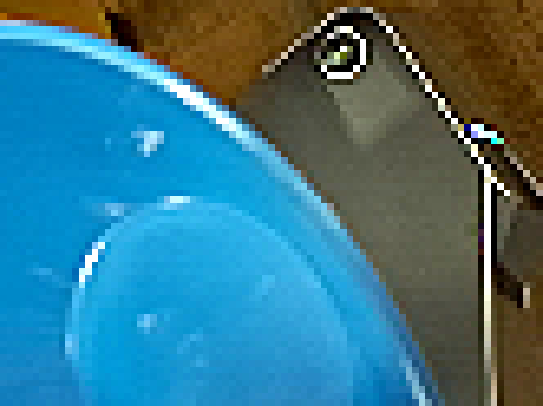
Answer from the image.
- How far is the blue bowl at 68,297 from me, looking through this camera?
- The camera is 0.193 metres from the blue bowl at 68,297.
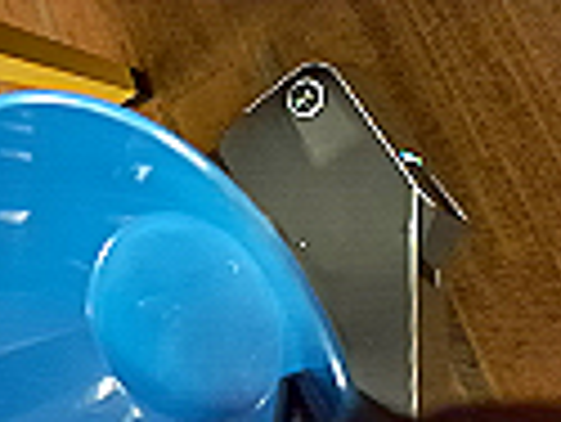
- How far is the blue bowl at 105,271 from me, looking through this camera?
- The camera is 0.189 metres from the blue bowl at 105,271.
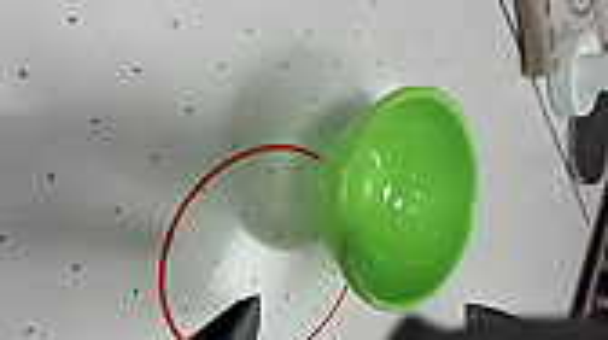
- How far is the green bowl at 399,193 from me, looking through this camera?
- The camera is 0.212 metres from the green bowl at 399,193.
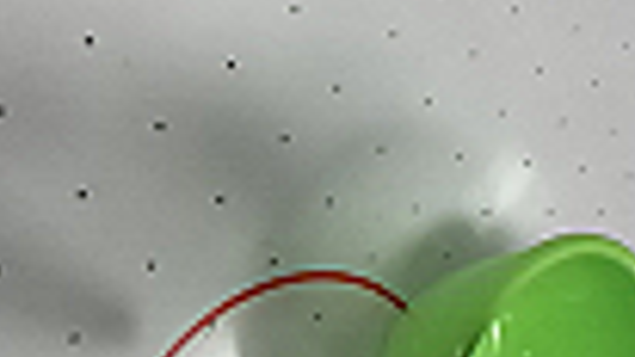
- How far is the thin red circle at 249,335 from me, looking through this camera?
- The camera is 0.167 metres from the thin red circle at 249,335.
